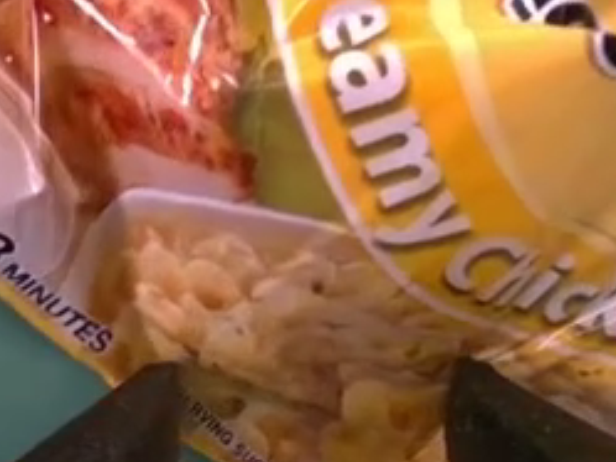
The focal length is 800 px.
How far does pixel (x=65, y=218) lie from the point of view of this shot (mm)? Just the number.
95
What's the depth to pixel (x=8, y=221) (mm)? Just the number.
92
Depth of pixel (x=449, y=460) from the viewer (mm)? Just the number.
103
Report the depth value at pixel (x=434, y=223). (in mm) Just the number.
90
Estimate the true distance between pixel (x=8, y=221) and pixel (x=253, y=208). (in mm) Just the number.
29
